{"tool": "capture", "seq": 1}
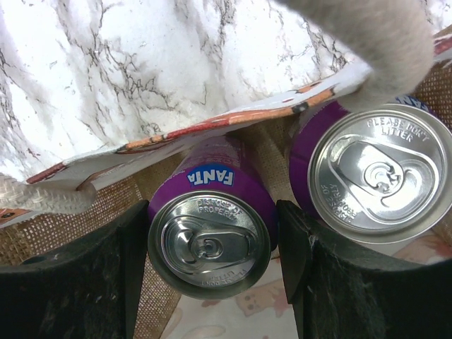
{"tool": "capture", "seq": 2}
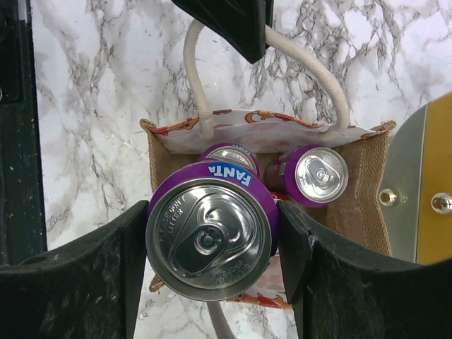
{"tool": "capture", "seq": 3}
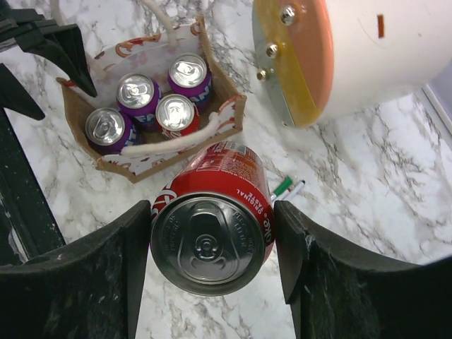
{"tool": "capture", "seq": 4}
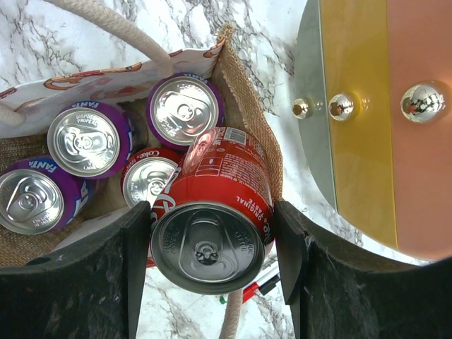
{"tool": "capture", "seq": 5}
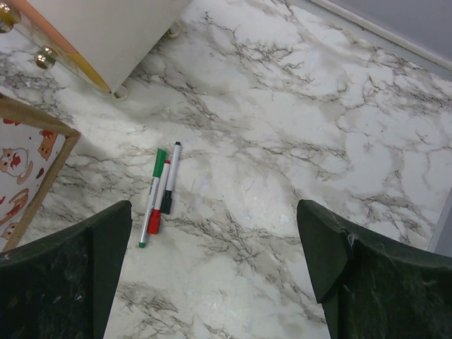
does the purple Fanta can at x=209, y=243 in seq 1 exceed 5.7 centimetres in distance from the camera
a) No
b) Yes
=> b
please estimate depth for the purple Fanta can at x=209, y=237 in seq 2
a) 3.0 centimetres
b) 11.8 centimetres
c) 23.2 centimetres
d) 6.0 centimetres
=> b
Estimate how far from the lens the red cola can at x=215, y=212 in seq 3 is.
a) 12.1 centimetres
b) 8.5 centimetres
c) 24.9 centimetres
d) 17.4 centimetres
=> a
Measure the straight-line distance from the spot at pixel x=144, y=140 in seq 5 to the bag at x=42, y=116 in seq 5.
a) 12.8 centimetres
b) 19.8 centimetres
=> a
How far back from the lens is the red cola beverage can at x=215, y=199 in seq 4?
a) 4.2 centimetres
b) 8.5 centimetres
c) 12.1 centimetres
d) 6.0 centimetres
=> c
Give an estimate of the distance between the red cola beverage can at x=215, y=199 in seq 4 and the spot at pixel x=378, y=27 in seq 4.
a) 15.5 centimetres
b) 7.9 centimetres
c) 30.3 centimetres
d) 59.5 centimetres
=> a
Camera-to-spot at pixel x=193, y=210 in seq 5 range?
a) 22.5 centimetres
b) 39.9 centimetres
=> b
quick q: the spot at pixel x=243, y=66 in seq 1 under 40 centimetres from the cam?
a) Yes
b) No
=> a
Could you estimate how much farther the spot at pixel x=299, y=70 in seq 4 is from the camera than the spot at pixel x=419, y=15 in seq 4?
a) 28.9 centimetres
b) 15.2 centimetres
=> b
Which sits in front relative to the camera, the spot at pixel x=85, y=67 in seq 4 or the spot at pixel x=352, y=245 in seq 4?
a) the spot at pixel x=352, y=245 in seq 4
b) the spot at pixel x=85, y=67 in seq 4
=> a
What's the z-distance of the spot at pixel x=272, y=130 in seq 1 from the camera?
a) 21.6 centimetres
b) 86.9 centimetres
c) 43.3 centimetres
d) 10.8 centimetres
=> a
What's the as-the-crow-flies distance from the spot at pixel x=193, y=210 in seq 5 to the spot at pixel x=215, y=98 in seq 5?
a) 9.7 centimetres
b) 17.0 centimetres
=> b
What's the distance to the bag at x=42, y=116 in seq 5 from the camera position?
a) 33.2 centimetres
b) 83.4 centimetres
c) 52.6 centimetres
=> a
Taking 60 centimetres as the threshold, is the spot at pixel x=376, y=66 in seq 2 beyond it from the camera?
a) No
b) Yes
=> a
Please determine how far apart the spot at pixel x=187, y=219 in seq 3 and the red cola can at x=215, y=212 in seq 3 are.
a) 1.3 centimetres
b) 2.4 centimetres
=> a
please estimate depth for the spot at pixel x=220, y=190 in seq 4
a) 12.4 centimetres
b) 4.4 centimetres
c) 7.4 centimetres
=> a
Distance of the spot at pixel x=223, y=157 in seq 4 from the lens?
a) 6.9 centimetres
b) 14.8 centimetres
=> b
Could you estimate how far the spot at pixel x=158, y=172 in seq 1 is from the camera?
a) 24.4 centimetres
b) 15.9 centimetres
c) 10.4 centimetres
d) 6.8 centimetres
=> a
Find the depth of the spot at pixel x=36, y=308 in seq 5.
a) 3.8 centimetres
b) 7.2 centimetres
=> b
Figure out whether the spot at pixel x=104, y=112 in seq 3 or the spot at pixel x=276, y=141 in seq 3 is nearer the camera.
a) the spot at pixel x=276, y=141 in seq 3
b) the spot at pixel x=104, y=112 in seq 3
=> b
